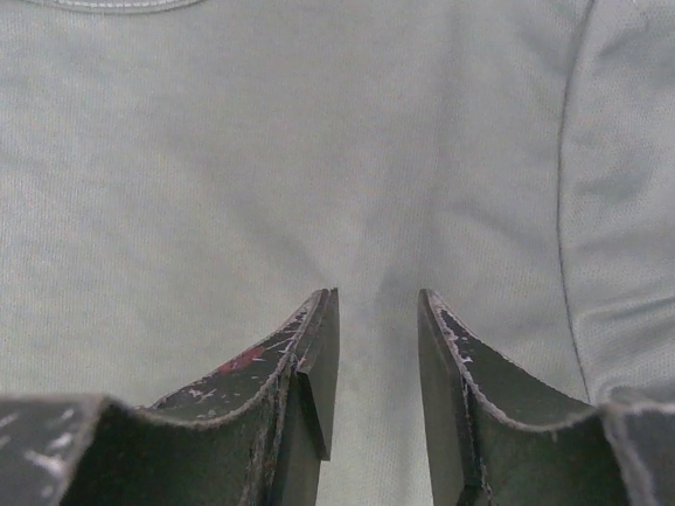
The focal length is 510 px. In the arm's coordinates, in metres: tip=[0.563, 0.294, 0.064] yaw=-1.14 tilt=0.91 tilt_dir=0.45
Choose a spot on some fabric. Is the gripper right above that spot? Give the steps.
Fabric: pixel (217, 129)
Spot straight below the gripper: (377, 290)
Offset right in the image ≈ -0.058 m
Offset up in the image ≈ 0.056 m
Image right, in the arm's axes = (cos(yaw), sin(yaw)) = (cos(-1.14), sin(-1.14)) = (0.418, -0.909)
Image up, in the arm's axes = (-sin(yaw), cos(yaw)) = (0.909, 0.418)
Move = offset right · image right + offset up · image up = -0.058 · (0.418, -0.909) + 0.056 · (0.909, 0.418) = (0.027, 0.076) m
Target = tip + move = (0.563, 0.294) + (0.027, 0.076) = (0.590, 0.370) m
Distance to move = √(0.027² + 0.076²) = 0.081 m
Lined up (within 0.02 m)? 0.081 ≥ 0.02, so no
